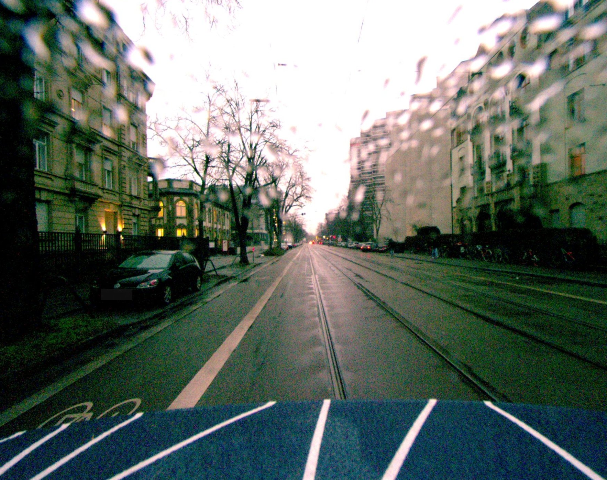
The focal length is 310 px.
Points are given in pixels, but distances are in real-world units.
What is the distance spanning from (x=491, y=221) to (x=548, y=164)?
24.6 feet

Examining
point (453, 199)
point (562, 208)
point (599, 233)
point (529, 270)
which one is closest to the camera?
point (529, 270)

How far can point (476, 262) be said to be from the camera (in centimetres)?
1926

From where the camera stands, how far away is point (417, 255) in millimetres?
29334

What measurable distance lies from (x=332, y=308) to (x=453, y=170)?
3464cm

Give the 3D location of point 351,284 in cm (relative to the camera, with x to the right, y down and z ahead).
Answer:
(185, 170, 1182)

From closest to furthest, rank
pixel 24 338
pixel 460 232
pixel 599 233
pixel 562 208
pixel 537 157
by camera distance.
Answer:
pixel 24 338 → pixel 599 233 → pixel 562 208 → pixel 537 157 → pixel 460 232

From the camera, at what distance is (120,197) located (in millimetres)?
25701

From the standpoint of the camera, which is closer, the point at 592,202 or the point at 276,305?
the point at 276,305

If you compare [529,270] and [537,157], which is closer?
[529,270]

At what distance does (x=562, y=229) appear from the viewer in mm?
20035

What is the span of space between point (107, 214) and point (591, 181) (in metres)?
33.6

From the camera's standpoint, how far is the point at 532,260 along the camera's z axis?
49.2 feet

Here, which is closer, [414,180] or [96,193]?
[96,193]

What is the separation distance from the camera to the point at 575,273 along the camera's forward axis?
12.1m

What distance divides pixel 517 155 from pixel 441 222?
19.8 metres

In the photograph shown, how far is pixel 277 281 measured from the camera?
13643mm

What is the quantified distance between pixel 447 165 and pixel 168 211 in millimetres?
37231

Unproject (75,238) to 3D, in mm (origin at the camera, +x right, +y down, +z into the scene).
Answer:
(-8550, -41, 12566)

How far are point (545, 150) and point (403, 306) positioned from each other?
70.9 feet

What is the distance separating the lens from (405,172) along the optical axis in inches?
2507

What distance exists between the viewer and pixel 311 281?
517 inches

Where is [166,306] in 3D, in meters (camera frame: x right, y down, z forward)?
(-3.64, 1.79, 8.73)
